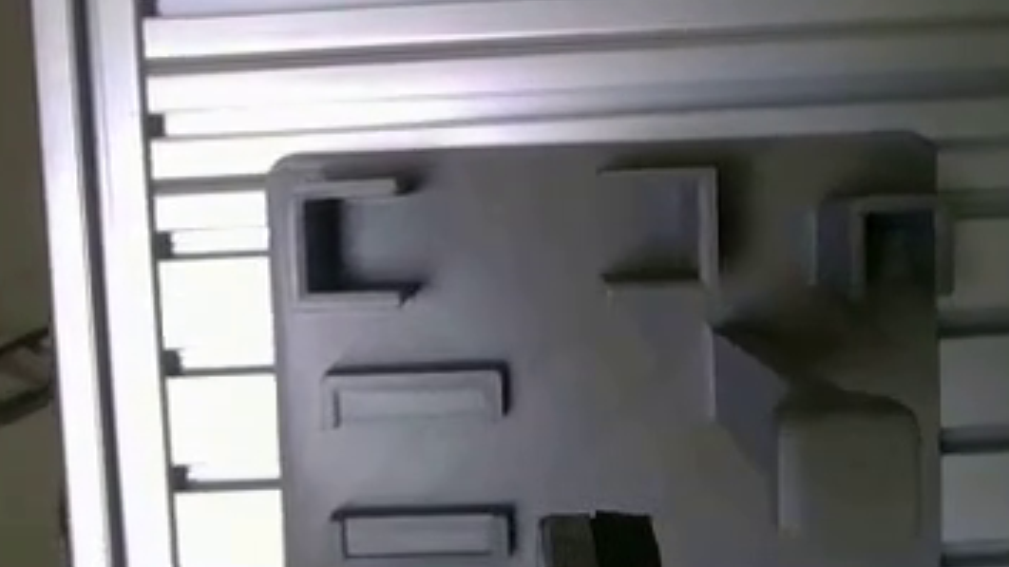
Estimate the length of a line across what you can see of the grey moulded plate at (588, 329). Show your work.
Physical size ≈ 21.6 cm
Edge pixels: (280, 413), (939, 395)
Size in the image = √((939 - 280)² + (413 - 395)²) = 659 px
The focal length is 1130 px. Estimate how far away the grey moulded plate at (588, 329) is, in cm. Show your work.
Depth = focal length × physical size / size in the image = 1130 × 21.6 / 659 = 37.0 cm
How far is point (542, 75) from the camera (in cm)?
37.0
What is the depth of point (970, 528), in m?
0.376
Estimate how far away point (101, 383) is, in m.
0.379
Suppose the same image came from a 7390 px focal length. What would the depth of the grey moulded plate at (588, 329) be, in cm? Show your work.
Depth = focal length × physical size / size in the image = 7390 × 21.6 / 659 = 242.2 cm
